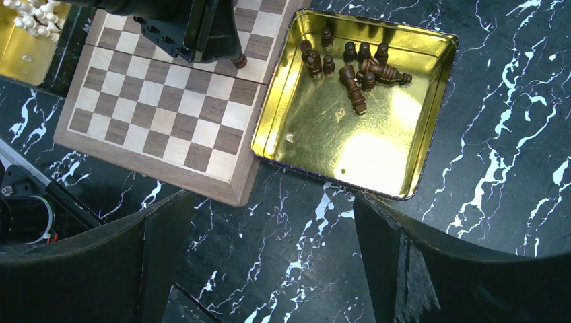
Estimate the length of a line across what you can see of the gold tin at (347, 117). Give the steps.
True size ≈ 17.4 cm
Endpoints: (329, 179), (377, 20)
Size in pixels = √((377 − 329)² + (179 − 20)²) = 166 px
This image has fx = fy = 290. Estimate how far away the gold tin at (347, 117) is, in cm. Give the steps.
Distance = focal length × true size / size in pixels = 290 × 17.4 / 166 = 30.4 cm
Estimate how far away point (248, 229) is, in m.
0.35
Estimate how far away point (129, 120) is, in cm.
37.3
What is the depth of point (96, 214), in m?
0.40
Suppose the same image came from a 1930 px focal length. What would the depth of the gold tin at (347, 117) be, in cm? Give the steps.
Distance = focal length × true size / size in pixels = 1930 × 17.4 / 166 = 202.3 cm
